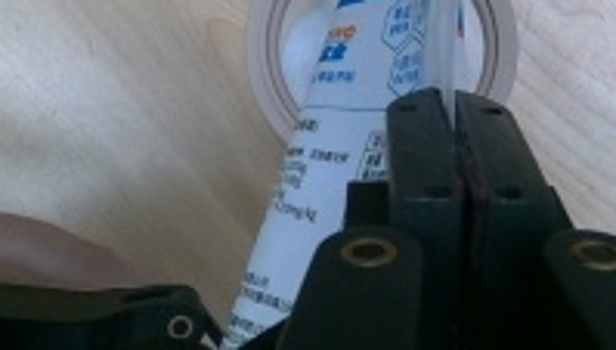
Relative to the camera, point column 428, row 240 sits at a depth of 8.4cm.
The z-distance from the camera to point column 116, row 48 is 28.9cm.
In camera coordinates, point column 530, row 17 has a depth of 27.7cm.
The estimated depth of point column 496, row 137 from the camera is 9.9cm.
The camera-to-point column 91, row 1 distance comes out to 29.0cm.
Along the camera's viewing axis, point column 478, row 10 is 19.0cm out.
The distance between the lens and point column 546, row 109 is 27.7cm.
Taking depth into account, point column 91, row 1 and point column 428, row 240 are 24.6cm apart.
